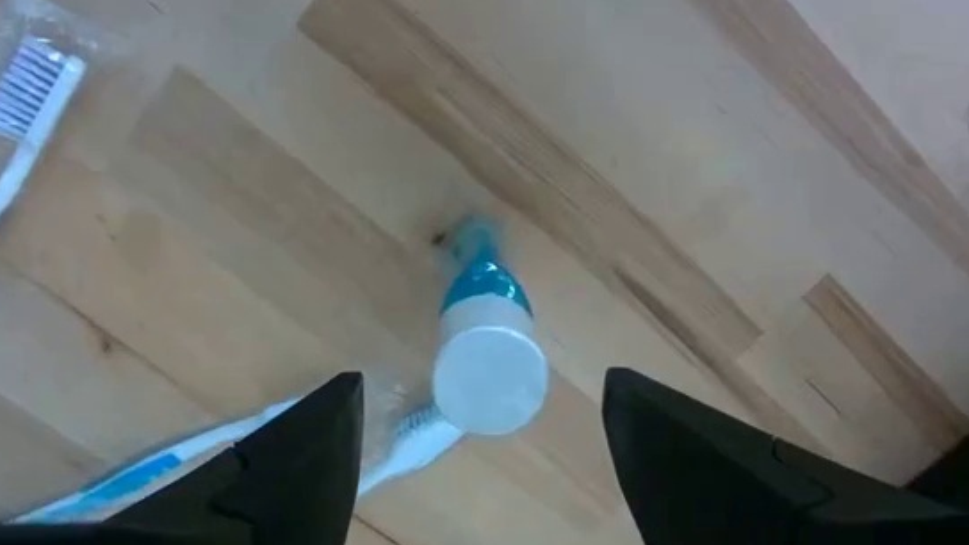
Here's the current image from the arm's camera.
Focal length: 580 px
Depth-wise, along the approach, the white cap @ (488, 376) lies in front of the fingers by 2.0 cm.
